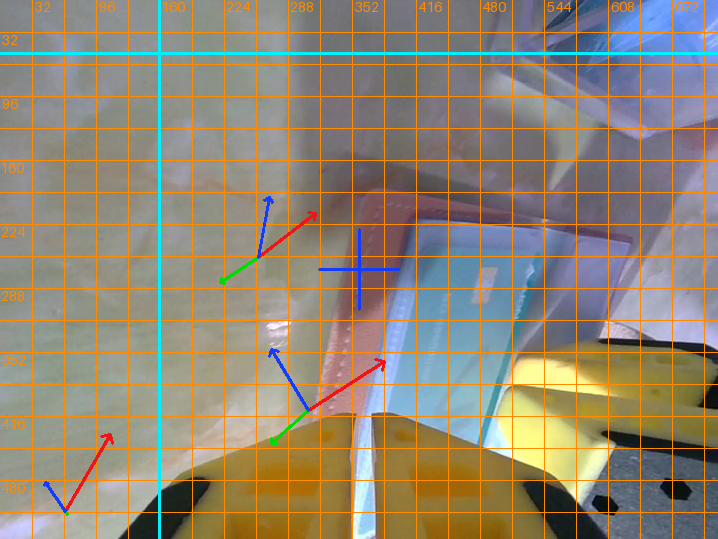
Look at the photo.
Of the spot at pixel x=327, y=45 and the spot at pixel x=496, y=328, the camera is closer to the spot at pixel x=327, y=45.
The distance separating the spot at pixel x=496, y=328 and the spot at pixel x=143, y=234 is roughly 10.4cm.
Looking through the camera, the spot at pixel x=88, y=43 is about 6.4cm away.
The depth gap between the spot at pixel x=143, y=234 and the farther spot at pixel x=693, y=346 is 8.2cm.
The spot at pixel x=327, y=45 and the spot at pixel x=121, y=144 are 4.3cm apart.
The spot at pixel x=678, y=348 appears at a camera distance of 15.8cm.
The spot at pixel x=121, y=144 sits 7.1cm from the camera.
